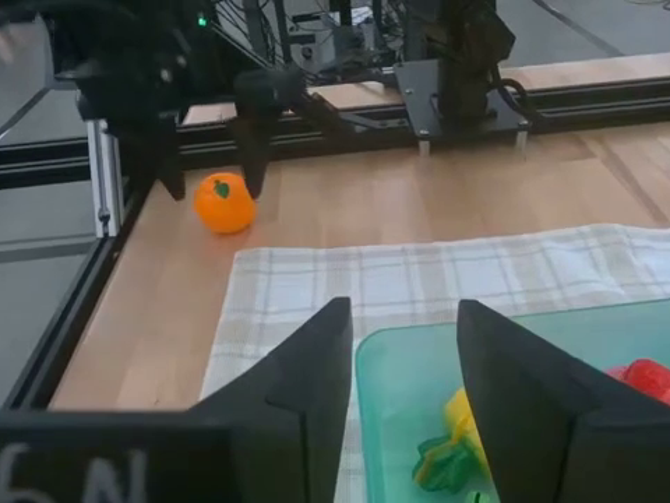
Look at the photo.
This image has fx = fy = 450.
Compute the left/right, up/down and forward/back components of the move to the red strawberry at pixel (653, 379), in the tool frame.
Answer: Right 13.1 centimeters, then down 8.2 centimeters, then forward 8.9 centimeters.
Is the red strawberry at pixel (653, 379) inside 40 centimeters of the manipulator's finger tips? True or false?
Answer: True.
